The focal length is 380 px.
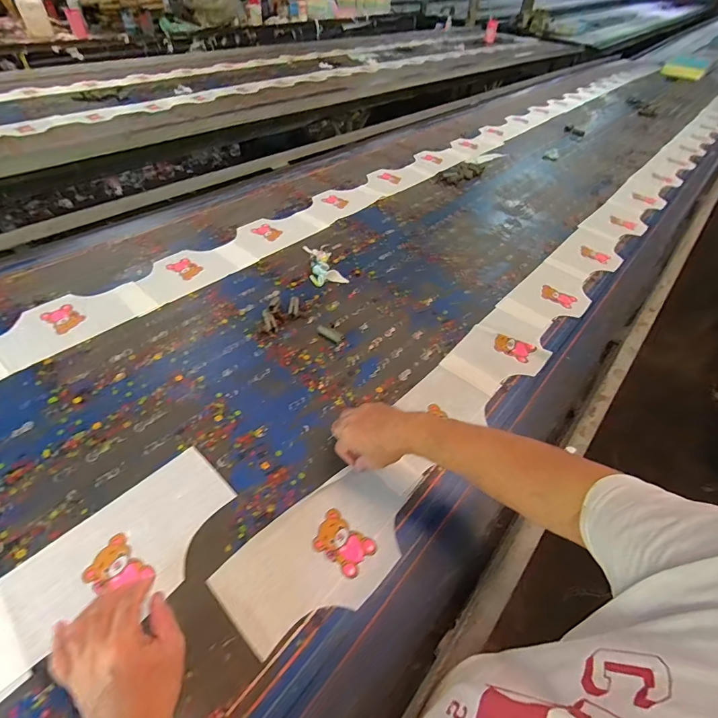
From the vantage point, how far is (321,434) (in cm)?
66.5

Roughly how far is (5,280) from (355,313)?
0.806 meters

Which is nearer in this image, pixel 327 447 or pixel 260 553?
pixel 260 553

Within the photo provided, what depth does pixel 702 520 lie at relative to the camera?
30.5cm

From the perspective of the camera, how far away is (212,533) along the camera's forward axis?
0.543 m

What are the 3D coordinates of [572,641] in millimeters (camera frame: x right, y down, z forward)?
(188, 249, 332)

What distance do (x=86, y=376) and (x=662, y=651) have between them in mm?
858

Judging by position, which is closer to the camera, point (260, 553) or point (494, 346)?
point (260, 553)

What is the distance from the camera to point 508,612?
18.29 inches

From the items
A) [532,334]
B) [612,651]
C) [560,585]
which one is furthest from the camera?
[532,334]

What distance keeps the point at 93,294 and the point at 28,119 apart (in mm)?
1275

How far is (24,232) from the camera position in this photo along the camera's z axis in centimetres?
104.2

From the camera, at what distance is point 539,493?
1.484 feet

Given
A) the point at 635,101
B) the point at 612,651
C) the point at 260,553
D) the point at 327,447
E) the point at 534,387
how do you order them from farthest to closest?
the point at 635,101, the point at 534,387, the point at 327,447, the point at 260,553, the point at 612,651

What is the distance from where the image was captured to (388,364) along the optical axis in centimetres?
78.9

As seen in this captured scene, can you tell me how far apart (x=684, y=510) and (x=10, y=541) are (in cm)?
79.7

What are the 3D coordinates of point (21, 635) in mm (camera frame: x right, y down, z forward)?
(-402, 329, 448)

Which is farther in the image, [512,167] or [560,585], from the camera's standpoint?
[512,167]

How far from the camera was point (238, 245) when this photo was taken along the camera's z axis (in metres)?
1.033

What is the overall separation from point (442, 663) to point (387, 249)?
0.924 meters

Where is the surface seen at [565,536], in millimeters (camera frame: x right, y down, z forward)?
(246, 211, 449)

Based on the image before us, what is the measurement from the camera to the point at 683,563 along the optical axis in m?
0.289

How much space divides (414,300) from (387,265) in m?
0.160
